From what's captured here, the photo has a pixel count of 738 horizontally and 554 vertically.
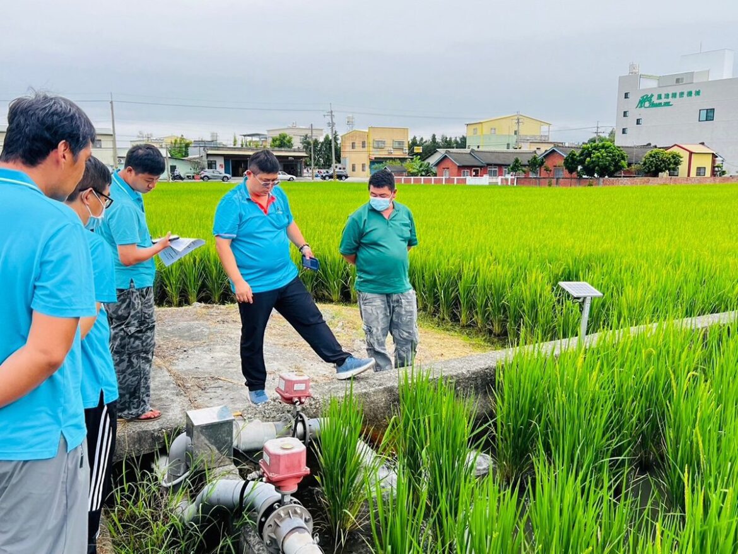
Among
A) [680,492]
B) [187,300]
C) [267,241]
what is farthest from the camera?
[187,300]

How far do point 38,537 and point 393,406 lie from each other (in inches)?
69.0

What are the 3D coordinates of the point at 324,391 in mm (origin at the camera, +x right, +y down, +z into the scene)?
(-203, 524, 2771)

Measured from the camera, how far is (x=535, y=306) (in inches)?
184

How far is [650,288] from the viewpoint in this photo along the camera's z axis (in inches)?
173

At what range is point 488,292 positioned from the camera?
516 cm

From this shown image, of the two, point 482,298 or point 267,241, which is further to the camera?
point 482,298

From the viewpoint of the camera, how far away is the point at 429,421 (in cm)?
229

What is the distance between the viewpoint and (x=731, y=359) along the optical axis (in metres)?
2.64

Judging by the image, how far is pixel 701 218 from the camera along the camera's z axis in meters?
11.1

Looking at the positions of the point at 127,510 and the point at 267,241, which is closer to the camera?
the point at 127,510

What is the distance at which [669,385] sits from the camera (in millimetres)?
2598

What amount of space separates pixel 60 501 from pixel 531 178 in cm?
3901

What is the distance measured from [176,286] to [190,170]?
171ft

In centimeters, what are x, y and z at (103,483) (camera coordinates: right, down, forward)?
(-79, 61, 180)

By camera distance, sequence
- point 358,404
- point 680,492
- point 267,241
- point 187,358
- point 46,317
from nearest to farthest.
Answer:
point 46,317, point 680,492, point 358,404, point 267,241, point 187,358

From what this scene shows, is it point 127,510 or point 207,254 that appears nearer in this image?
point 127,510

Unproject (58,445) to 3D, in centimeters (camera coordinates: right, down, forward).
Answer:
(-66, 36, 128)

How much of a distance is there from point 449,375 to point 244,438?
101cm

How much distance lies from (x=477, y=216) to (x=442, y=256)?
18.9 feet

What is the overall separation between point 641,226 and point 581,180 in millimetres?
28894

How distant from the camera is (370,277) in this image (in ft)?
12.0

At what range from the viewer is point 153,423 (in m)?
2.49
